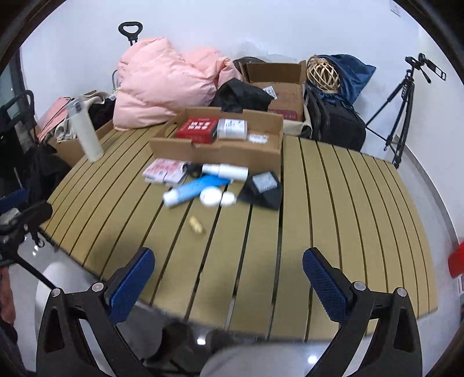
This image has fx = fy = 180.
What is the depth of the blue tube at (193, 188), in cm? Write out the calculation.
Physical size ≈ 12.4 cm
Endpoints: (163, 201), (221, 177)
Apparent size = √((221 − 163)² + (201 − 177)²) = 63 px
Depth = focal length × physical size ÷ apparent size = 180 × 12.4 ÷ 63 = 35.4 cm
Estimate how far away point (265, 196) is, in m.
0.317
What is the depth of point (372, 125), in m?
0.731
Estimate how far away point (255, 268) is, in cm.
25.1
